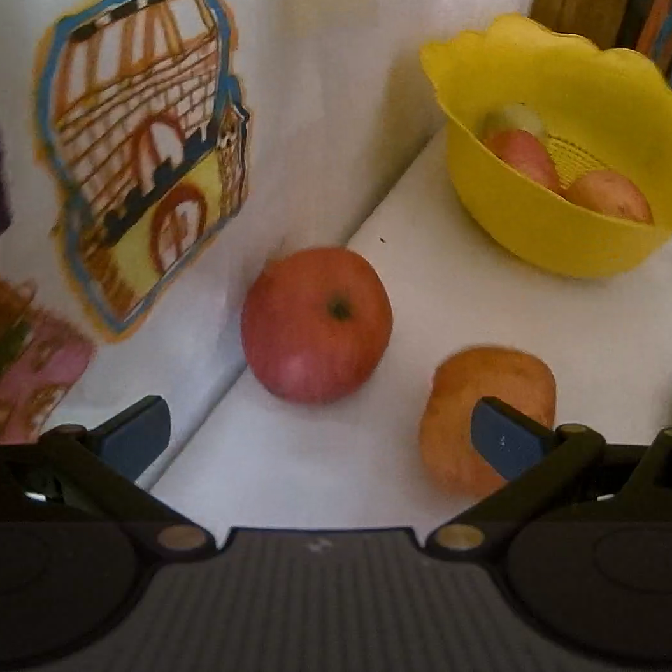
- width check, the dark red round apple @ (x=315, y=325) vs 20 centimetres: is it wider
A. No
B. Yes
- A.
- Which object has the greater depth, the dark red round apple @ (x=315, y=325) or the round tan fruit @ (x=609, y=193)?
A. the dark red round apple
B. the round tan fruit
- B.
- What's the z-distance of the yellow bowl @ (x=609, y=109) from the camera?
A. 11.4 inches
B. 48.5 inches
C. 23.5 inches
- A.
